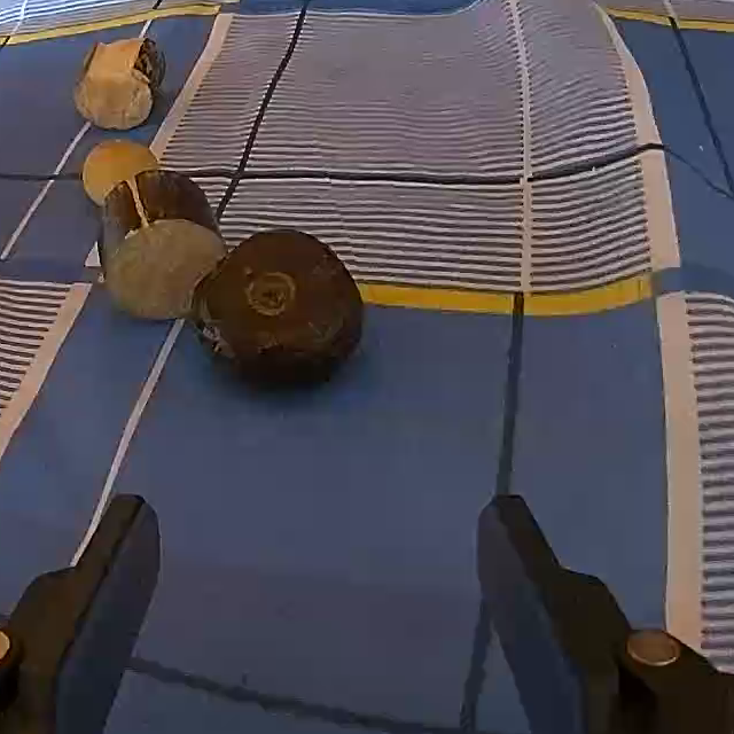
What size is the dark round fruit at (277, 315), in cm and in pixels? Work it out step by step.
Physical span ~ 3.8 cm
Opposite edges: (229, 364), (337, 256)
Apparent span = sqrt((337 - 229)**2 + (364 - 256)**2) = 153 px
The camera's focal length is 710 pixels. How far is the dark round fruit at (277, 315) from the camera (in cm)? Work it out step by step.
Distance = focal length * physical span / apparent span = 710 * 3.8 / 153 = 17.6 cm
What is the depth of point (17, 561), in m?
0.155
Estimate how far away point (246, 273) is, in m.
0.175
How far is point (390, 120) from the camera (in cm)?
23.6
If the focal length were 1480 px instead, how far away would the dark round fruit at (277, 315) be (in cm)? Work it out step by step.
Distance = focal length * physical span / apparent span = 1480 * 3.8 / 153 = 36.8 cm
